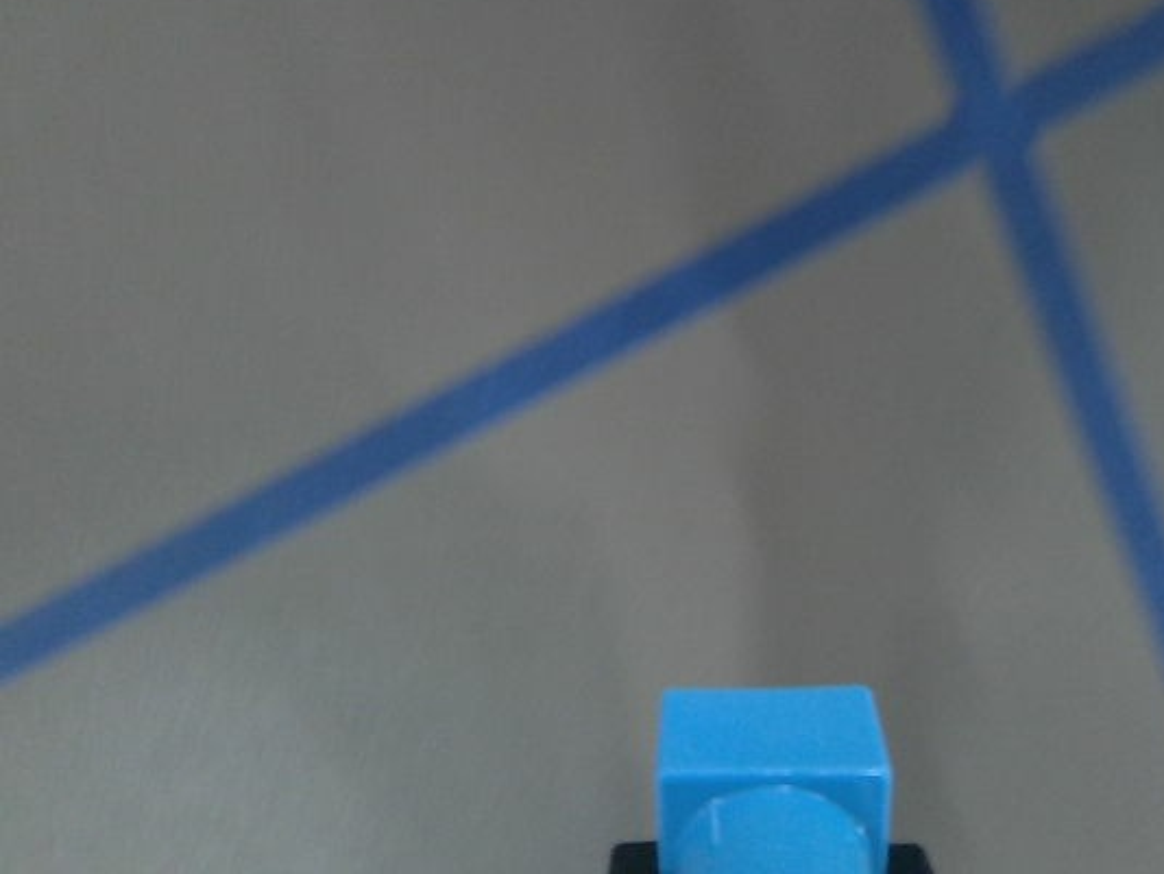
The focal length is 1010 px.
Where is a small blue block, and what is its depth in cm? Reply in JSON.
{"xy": [733, 744], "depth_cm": 14.4}
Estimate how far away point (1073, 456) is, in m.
0.20
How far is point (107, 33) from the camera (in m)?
0.18
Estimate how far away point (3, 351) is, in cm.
19.1
